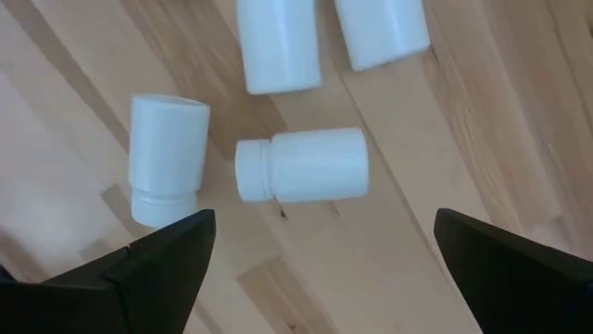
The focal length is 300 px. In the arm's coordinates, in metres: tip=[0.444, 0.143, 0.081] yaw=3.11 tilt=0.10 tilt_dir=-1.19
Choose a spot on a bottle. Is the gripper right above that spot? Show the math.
Bottle: at (306, 166)
Where the gripper would land: (322, 178)
Gap right in the picture: about -0.008 m
Gap up in the picture: about 0.006 m
Picture right, in the arm's axes = (cos(yaw), sin(yaw)) = (cos(3.11), sin(3.11)) = (-1.000, 0.032)
Picture up, in the arm's axes = (-sin(yaw), cos(yaw)) = (-0.032, -1.000)
Move = gap right * picture right + gap up * picture up = -0.008 * (-1.000, 0.032) + 0.006 * (-0.032, -1.000) = (0.008, -0.006) m
Target = tip + move = (0.444, 0.143) + (0.008, -0.006) = (0.452, 0.137) m
Distance to move = sqrt(0.008^2 + (-0.006)^2) = 0.010 m
Lined up (within 0.02 m)? 0.010 < 0.02, so yes
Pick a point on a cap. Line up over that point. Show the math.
Cap: at (252, 159)
Where the gripper would land: (322, 178)
Gap right in the picture: about -0.037 m
Gap up in the picture: about 0.009 m
Picture right, in the arm's axes = (cos(yaw), sin(yaw)) = (cos(3.11), sin(3.11)) = (-1.000, 0.032)
Picture up, in the arm's axes = (-sin(yaw), cos(yaw)) = (-0.032, -1.000)
Move = gap right * picture right + gap up * picture up = -0.037 * (-1.000, 0.032) + 0.009 * (-0.032, -1.000) = (0.037, -0.010) m
Target = tip + move = (0.444, 0.143) + (0.037, -0.010) = (0.481, 0.133) m
Distance to move = sqrt(0.037^2 + (-0.010)^2) = 0.038 m
Already lined up (within 0.02 m)? 0.038 >= 0.02, so no
